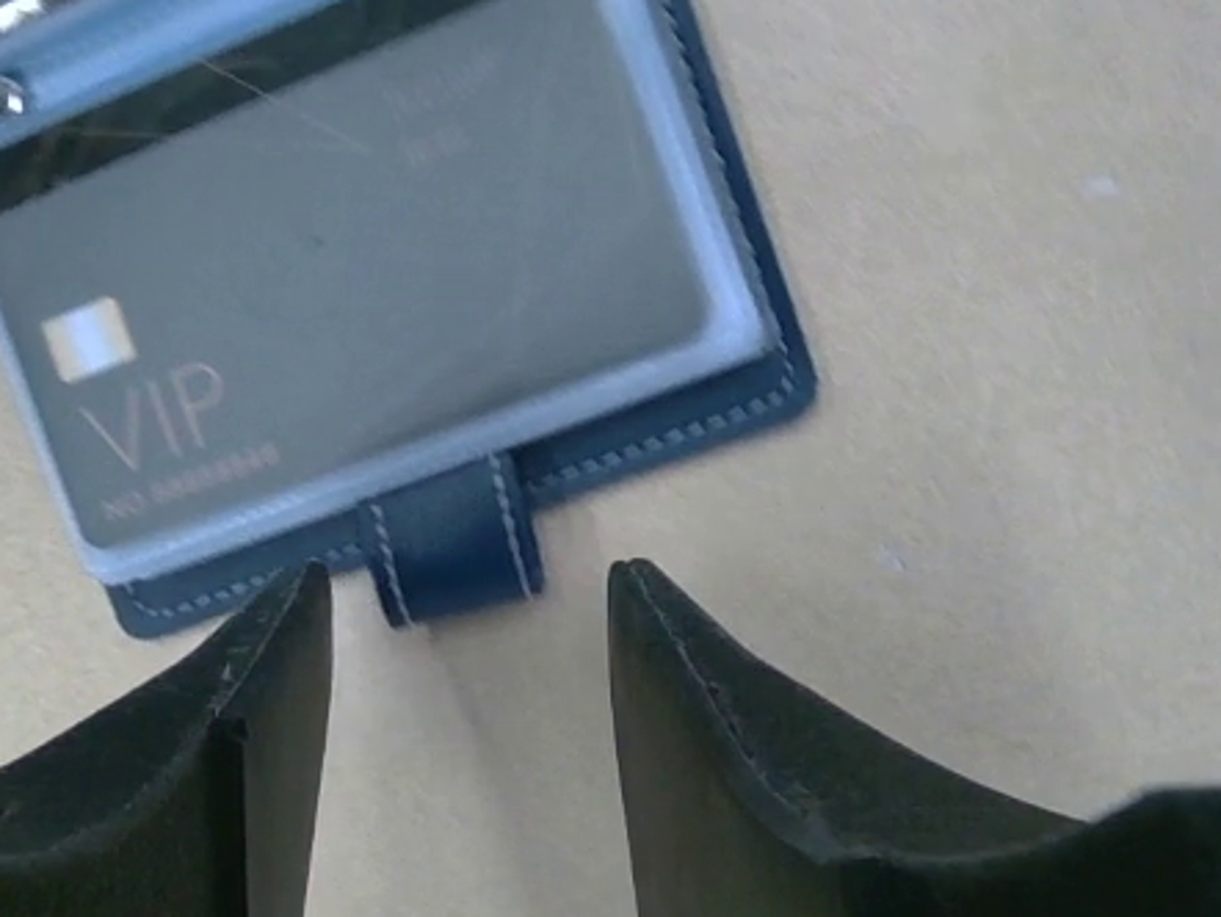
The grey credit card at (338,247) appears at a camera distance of 0.150 m.
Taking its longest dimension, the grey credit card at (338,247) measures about 0.086 m.
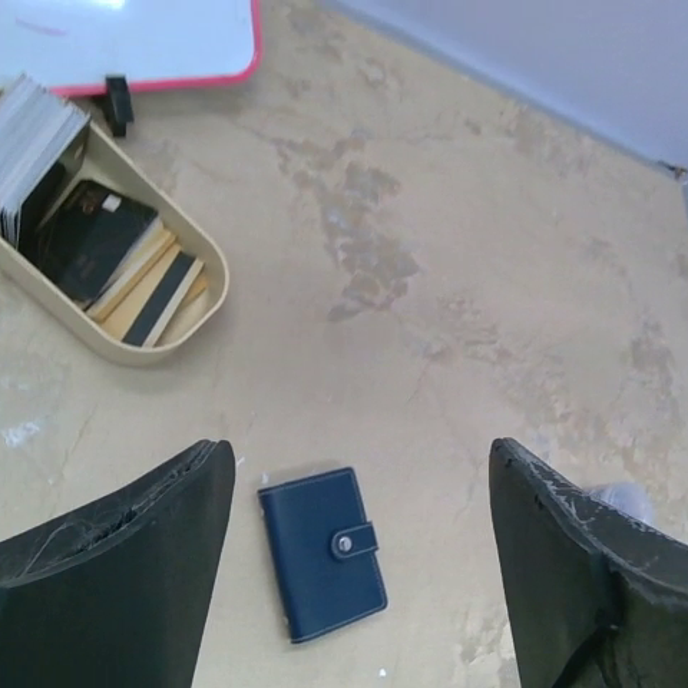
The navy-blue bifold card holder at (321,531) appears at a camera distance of 0.433 m.
